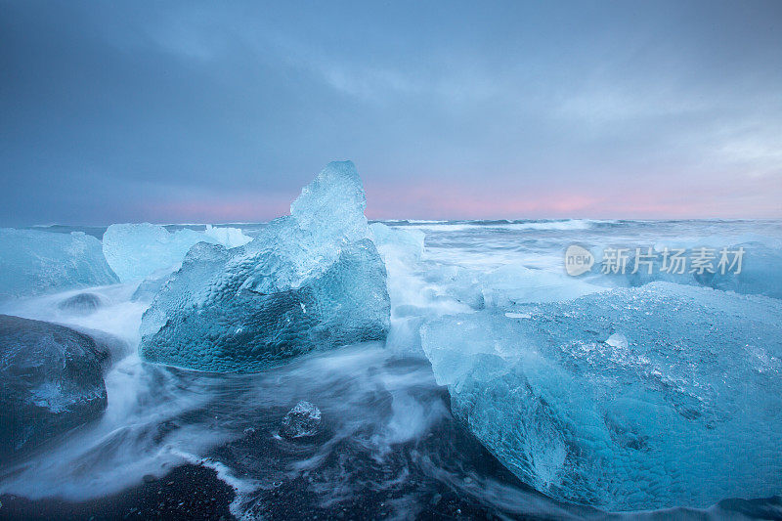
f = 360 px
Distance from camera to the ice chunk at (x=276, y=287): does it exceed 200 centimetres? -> No.
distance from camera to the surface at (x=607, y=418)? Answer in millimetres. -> Estimated at 975 millimetres.
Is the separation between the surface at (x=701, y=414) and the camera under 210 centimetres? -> Yes.
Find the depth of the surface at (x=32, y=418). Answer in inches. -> It's 45.1 inches away.
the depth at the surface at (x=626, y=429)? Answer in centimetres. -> It's 96.3 centimetres away.
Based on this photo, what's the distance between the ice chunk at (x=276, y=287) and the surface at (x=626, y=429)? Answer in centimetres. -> Close to 132.2 centimetres.
